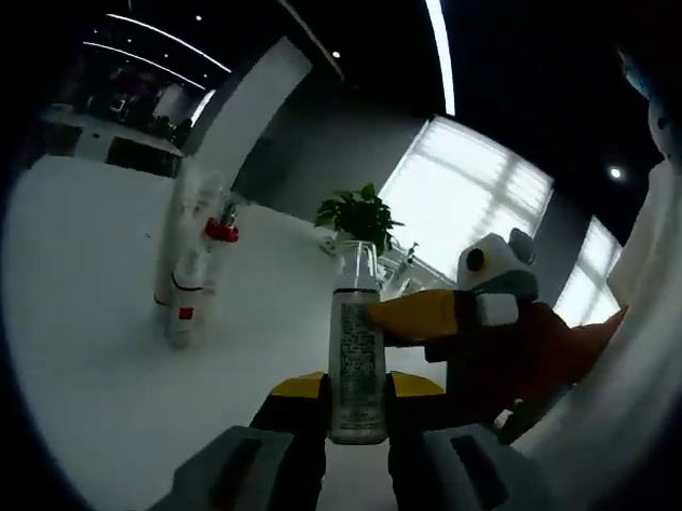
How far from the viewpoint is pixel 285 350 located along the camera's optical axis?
0.296 meters

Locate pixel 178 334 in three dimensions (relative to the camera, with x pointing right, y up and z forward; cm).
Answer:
(-17.2, -7.9, 18.4)

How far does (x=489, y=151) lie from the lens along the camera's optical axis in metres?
2.019

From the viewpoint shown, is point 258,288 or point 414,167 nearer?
point 258,288

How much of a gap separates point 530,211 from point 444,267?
1.206 meters

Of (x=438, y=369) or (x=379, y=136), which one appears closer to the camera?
(x=438, y=369)

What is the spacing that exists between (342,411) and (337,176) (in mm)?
2830

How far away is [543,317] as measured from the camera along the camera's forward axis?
12.6 centimetres

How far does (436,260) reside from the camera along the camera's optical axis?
2251mm

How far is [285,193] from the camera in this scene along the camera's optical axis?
9.735 feet

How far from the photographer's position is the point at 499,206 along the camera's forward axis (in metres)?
1.966

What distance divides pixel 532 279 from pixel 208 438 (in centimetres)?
31.3

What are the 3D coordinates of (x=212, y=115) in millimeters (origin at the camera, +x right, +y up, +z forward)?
(-1473, 1605, 1922)

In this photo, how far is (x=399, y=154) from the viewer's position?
7.989 feet

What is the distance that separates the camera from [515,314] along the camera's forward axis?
104 mm

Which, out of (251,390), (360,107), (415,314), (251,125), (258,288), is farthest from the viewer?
(360,107)

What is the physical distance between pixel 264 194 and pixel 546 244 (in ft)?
11.885

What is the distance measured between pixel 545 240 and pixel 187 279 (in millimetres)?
2728

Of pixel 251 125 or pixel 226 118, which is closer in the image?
pixel 226 118

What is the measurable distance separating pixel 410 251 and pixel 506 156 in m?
1.952

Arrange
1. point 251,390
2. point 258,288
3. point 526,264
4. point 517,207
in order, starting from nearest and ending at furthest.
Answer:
point 526,264 < point 251,390 < point 258,288 < point 517,207

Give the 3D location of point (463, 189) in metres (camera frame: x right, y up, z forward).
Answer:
(1.320, 0.746, 2.158)

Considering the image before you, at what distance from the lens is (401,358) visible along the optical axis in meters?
0.444
